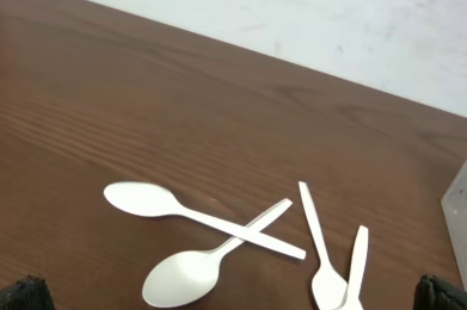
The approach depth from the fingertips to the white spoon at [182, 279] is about 13 cm.
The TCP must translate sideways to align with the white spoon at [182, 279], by 3 cm to the left.
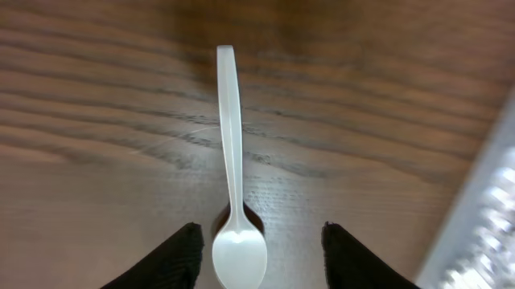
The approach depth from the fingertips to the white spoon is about 6 cm.
